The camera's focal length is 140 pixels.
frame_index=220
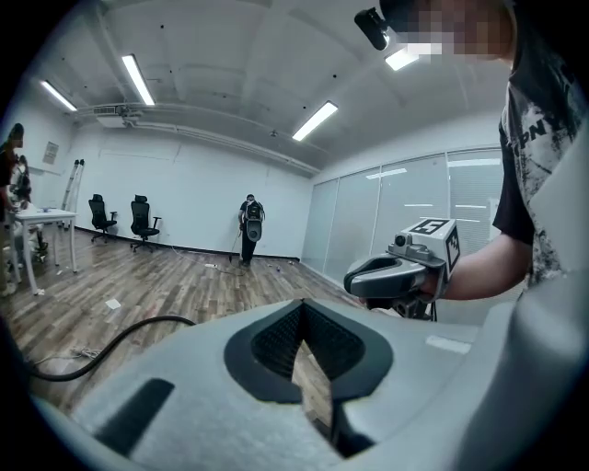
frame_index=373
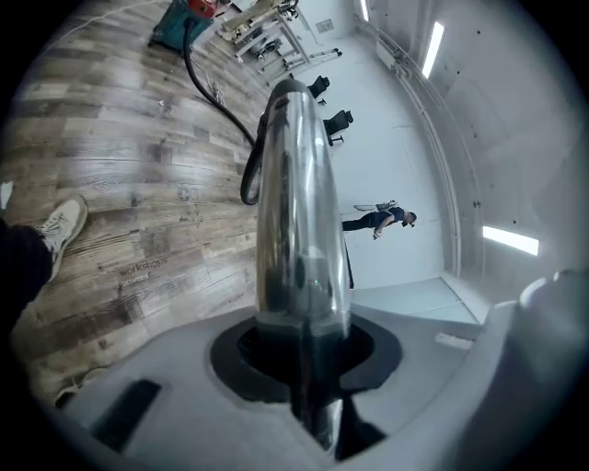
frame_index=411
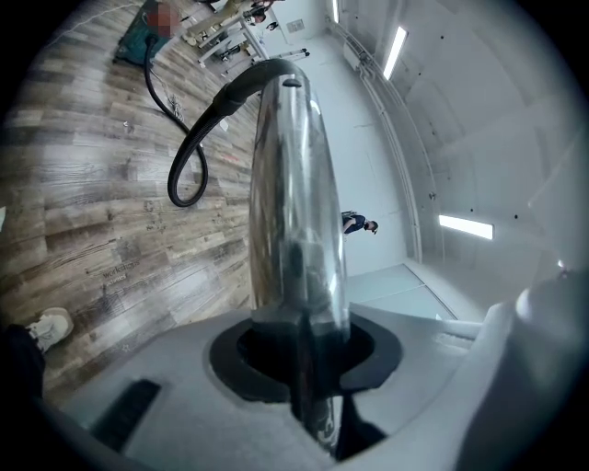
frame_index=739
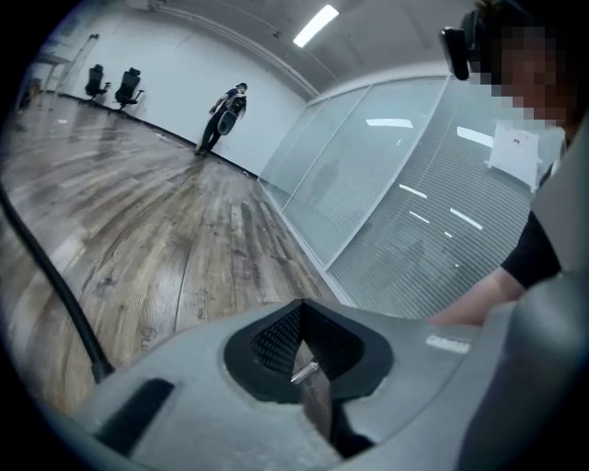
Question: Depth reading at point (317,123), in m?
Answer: 2.10 m

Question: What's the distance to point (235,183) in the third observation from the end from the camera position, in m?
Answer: 0.81 m

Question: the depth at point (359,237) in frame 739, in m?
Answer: 0.97 m

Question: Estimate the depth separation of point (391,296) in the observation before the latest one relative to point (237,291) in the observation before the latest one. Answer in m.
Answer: 1.31 m

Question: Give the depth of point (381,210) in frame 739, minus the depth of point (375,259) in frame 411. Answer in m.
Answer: -2.54 m

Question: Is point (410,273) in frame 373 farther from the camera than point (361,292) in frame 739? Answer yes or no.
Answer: yes

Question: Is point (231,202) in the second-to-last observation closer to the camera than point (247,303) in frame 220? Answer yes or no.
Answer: yes

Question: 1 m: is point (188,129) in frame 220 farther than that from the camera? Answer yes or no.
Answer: yes

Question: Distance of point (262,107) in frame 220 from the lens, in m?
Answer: 2.50 m

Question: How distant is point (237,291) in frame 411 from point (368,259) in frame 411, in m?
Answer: 3.39 m

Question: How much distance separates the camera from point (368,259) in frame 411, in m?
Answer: 3.49 m

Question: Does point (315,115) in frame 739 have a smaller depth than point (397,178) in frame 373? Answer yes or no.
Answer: yes

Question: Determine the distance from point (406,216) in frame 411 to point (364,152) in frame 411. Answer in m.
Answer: 1.94 m

